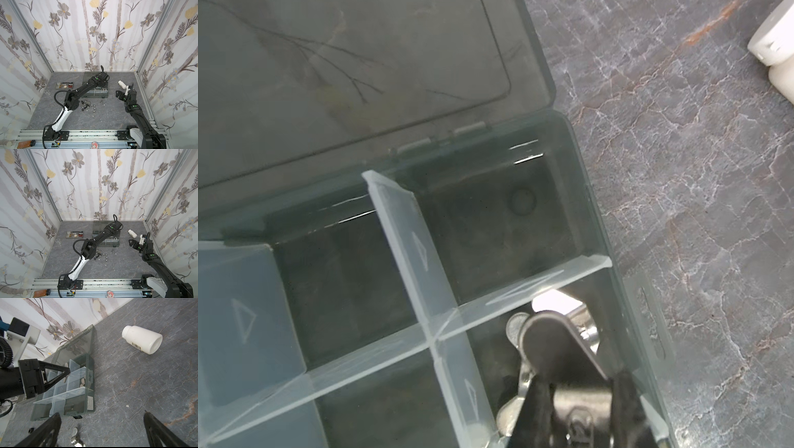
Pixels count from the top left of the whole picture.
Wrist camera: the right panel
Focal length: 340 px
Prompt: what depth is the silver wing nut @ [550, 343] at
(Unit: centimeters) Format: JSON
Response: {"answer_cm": 9.7}

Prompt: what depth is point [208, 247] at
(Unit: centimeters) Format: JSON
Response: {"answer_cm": 16.7}

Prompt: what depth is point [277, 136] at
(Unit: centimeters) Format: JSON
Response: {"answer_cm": 19.9}

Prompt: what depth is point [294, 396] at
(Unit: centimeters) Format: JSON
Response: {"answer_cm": 15.0}

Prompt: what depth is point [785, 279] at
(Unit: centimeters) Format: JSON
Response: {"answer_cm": 18.0}

